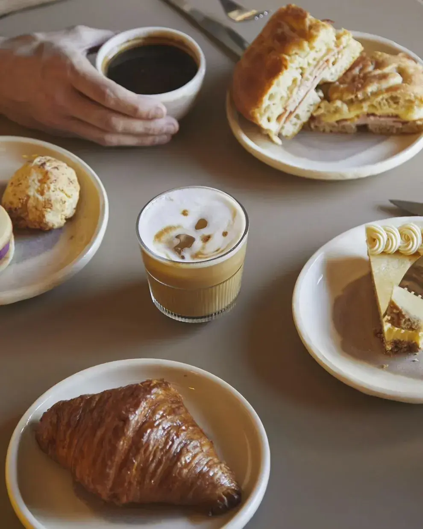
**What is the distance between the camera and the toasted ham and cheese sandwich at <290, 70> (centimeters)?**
67.8 centimeters.

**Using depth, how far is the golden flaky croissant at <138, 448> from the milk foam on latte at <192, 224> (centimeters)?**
16.4 centimeters.

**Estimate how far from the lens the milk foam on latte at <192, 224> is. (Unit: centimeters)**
55.8 centimeters.

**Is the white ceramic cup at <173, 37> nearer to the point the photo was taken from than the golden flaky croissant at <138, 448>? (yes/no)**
No.

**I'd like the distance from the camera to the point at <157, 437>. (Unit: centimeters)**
48.7 centimeters.

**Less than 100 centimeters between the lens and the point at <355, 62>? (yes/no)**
Yes.

